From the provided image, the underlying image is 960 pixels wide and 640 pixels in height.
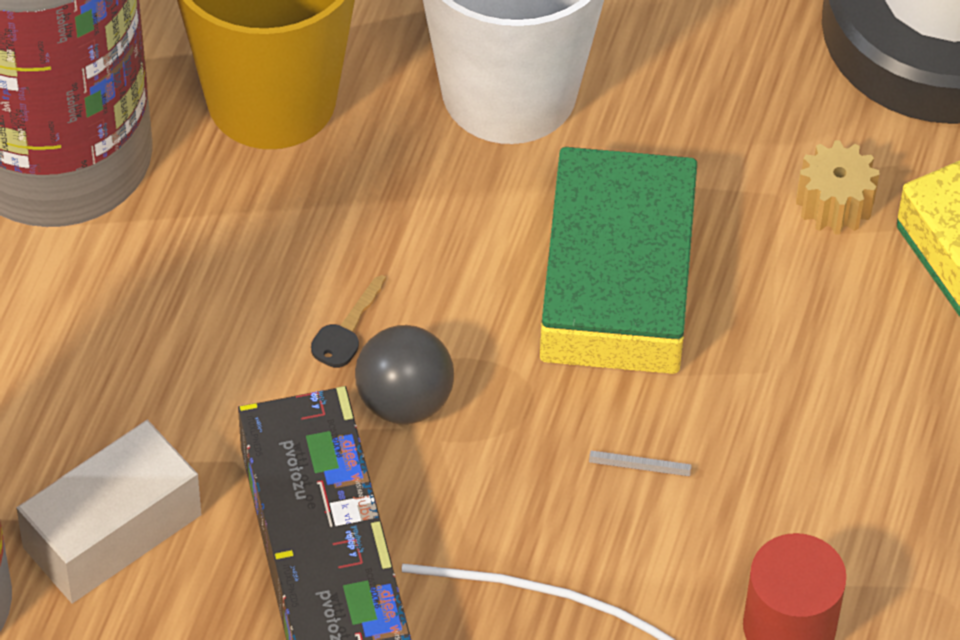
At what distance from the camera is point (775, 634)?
1.545 meters

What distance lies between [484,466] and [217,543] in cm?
12.0

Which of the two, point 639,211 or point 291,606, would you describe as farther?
point 639,211

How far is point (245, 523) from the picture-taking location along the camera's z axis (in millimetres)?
1598

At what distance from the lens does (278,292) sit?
5.459ft

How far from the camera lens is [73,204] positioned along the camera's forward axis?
1.670 metres

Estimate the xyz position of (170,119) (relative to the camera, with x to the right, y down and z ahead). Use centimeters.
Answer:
(-14.1, -9.2, 171.6)

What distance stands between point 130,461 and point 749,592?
264 mm

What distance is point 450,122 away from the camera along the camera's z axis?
171.7cm

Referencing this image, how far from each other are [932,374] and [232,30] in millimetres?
340

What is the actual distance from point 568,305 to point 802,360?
0.109m

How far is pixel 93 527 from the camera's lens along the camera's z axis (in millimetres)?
1554

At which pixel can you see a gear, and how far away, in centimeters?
(837, 187), 167.2 centimeters

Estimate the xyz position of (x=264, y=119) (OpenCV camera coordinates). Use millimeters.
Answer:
(-97, -90, 1682)

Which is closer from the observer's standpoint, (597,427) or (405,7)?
(597,427)

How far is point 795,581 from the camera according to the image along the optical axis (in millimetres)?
1537

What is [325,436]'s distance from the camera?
1.580m
